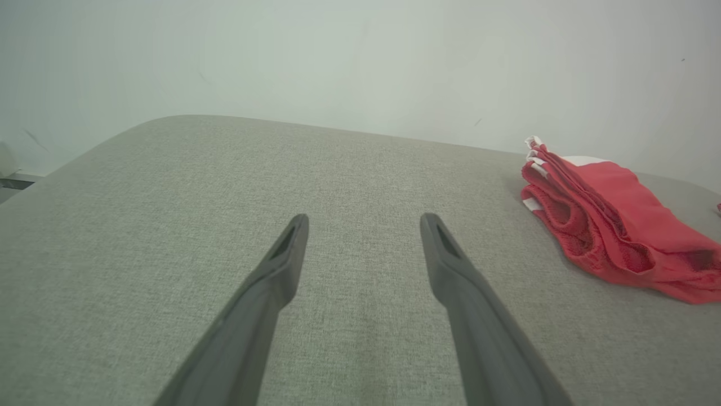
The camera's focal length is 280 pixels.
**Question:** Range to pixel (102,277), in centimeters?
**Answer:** 17.9 centimeters

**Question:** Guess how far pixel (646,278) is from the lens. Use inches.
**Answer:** 7.9 inches

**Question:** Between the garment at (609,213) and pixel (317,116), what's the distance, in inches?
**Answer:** 21.0 inches

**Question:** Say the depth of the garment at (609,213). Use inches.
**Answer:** 8.7 inches

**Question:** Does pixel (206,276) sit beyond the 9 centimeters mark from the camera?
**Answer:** yes

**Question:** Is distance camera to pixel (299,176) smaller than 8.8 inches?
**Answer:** no

